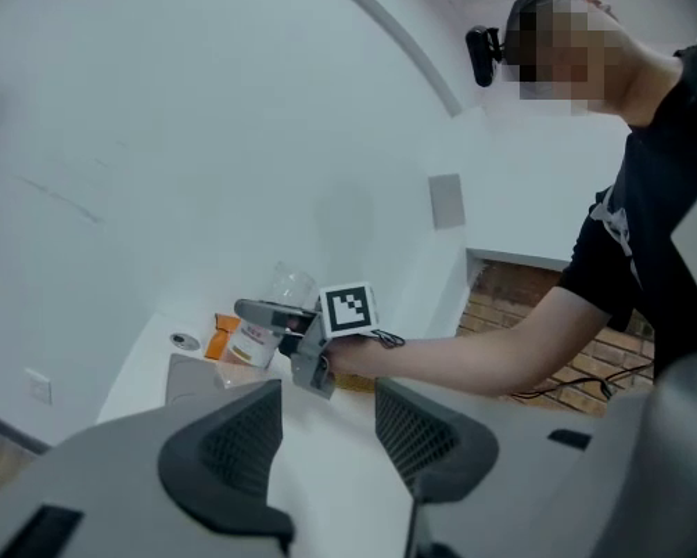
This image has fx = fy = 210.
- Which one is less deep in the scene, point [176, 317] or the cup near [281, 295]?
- The closer one is the cup near [281, 295].
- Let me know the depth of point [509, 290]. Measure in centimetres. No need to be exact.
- I'd estimate 74 centimetres.
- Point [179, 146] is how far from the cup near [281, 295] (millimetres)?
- roughly 437 millimetres
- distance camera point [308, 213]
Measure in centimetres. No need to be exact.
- It's about 55 centimetres away.
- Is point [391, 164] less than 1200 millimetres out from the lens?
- Yes
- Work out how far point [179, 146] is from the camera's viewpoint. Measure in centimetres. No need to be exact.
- About 34 centimetres from the camera.
